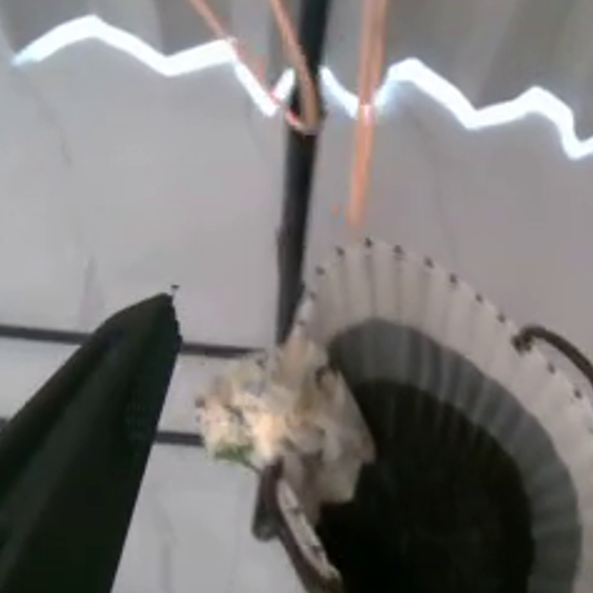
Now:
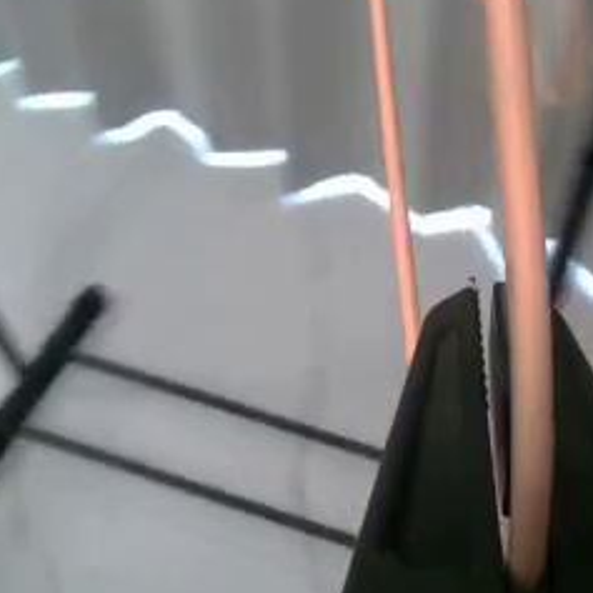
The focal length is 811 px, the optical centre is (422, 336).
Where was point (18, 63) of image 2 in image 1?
out of view
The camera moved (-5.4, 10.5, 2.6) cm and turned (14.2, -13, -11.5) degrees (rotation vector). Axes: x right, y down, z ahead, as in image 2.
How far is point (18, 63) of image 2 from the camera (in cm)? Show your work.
In image 1: out of view, so can't triangulate
Depth by eye ≈ 157.2 cm
